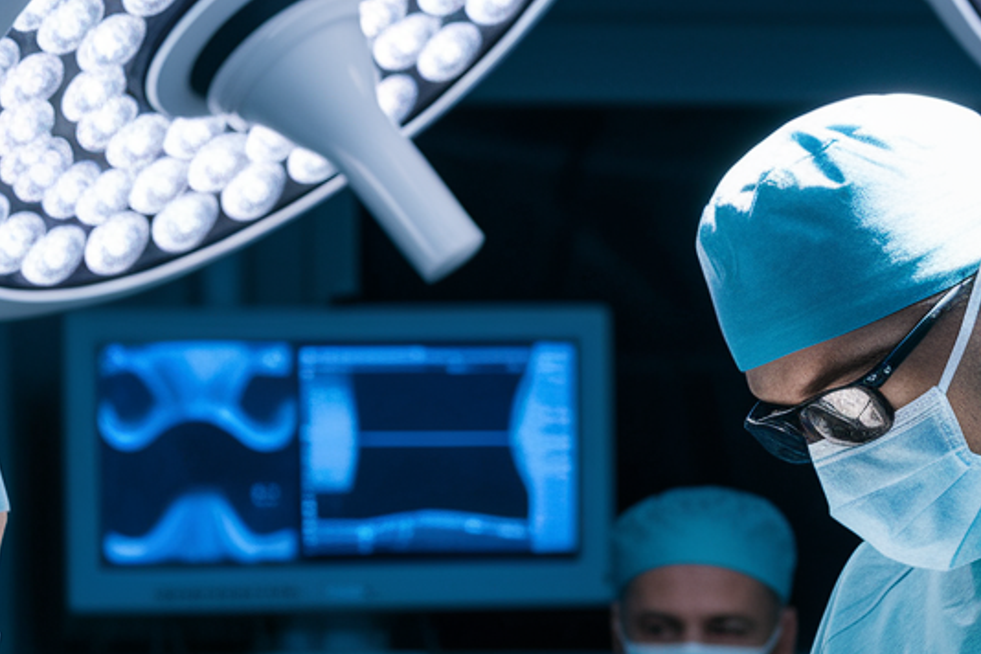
which nearer the wall-mounted monitor at (x=338, y=460) vs the blue scrub cap with ties at (x=877, y=223): blue scrub cap with ties
the wall-mounted monitor at (x=338, y=460) longest visible dimension (feet): 2
